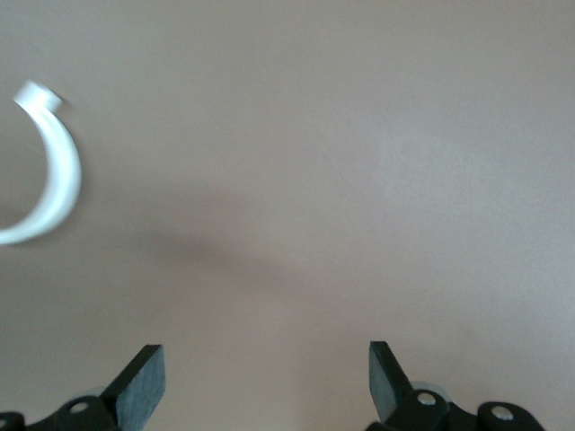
Question: Up or down from the gripper's aim in the wrist cam: how far to the white curved strip?
Answer: I'd say 6.7cm up.

Question: What distance separates the white curved strip from the camera?
Answer: 36.0cm, roughly.

Question: Should you shift left or right to be lined up with the white curved strip?
Answer: Left, no doubt.

